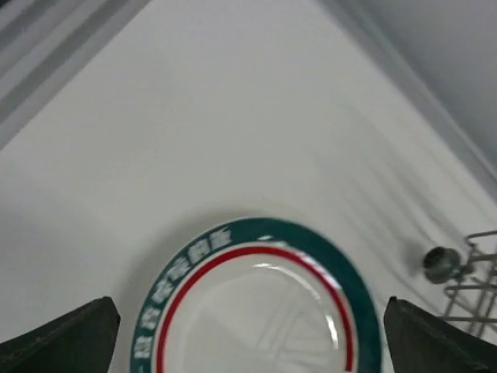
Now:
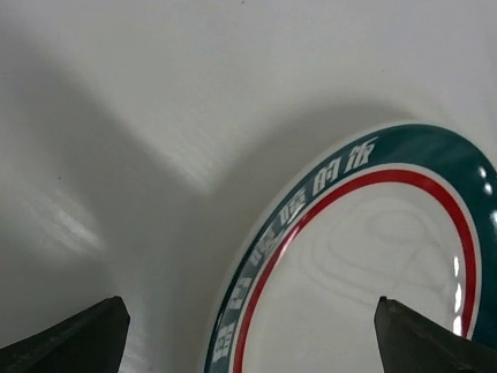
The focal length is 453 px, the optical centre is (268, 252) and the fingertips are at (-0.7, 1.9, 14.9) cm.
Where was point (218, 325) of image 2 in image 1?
[137, 334]
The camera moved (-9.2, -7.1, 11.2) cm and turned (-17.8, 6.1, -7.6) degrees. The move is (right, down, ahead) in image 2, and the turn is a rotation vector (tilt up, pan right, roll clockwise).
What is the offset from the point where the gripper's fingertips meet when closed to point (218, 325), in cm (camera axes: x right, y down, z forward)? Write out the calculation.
Same point in image 1: (137, 334)
Lens distortion: small
Without the rotation = (137, 334) rotated by (17.8, -6.1, 7.6) degrees = (82, 171)
Shift in y = 171 − 325 = -154 px
Pixels from centre = 171 − 252 = -81 px
Depth = (focal length × move down − pixels from centre × move ahead) ÷ shift = (453 × (-7.1) − (-81) × 11.2) ÷ (-154) = (-3216.3 − (-907.2)) ÷ (-154) = -2309.1 ÷ (-154) = 15.0 cm
Right of the camera = (x − centre x) × depth ÷ focal length = (218 − 268) × 15.0 ÷ 453 = -1.7 cm
Down from the camera = (y − centre y) × depth ÷ focal length = (325 − 252) × 15.0 ÷ 453 = 2.4 cm
Offset = (right, down, depth) − fingertips = (-1.7, 2.4, 15.0) − (-0.7, 1.9, 14.9) = (-1.0, 0.5, 0.1) cm
Between the fingers? yes
